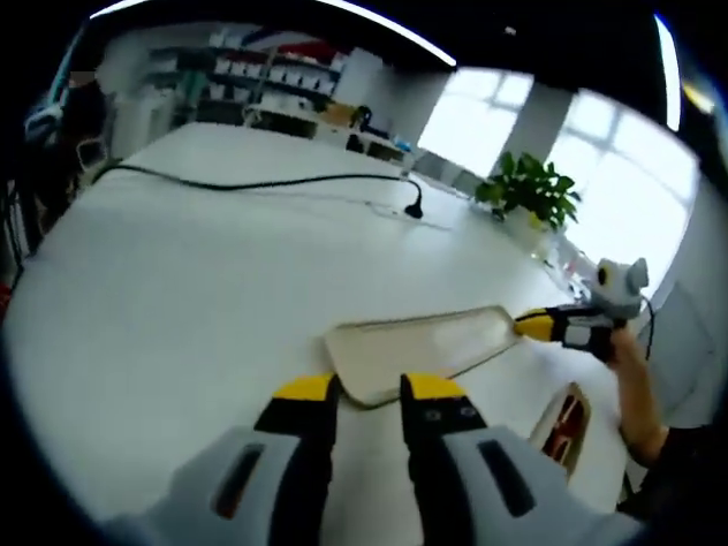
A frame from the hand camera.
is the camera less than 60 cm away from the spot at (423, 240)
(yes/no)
Yes

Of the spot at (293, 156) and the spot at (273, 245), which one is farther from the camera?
The spot at (293, 156).

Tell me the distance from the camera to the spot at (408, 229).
Roughly 37.1 cm from the viewpoint.

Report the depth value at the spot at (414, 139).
I'd say 381.4 cm.

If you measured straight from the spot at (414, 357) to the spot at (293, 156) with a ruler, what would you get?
51.4 cm

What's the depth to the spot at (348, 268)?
Approximately 22.3 cm.

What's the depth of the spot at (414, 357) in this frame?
Roughly 16.3 cm.

